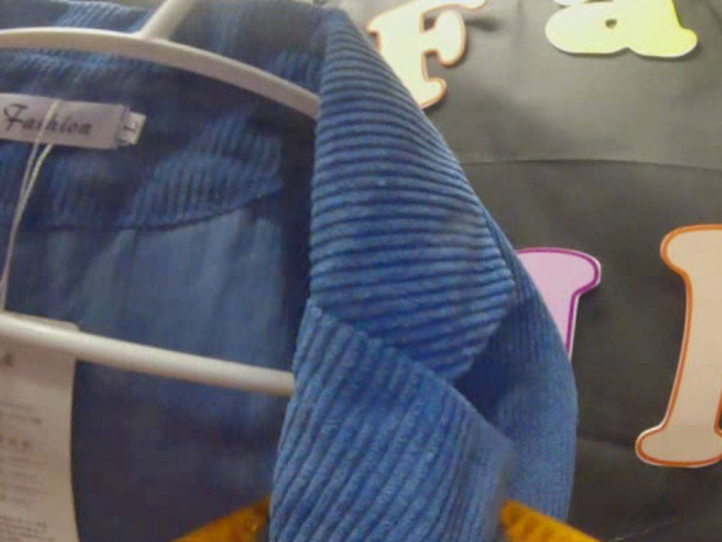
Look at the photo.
### Tell me the distance from the viewpoint to the point at <646, 504>. (Unit: cm)
34.7 cm.

### Tell me the distance from the viewpoint to the point at <455, 137>. (Unit: cm)
62.0 cm.

### Tell me the distance from the viewpoint to the point at <680, 255>. (Unit: cm)
36.6 cm.

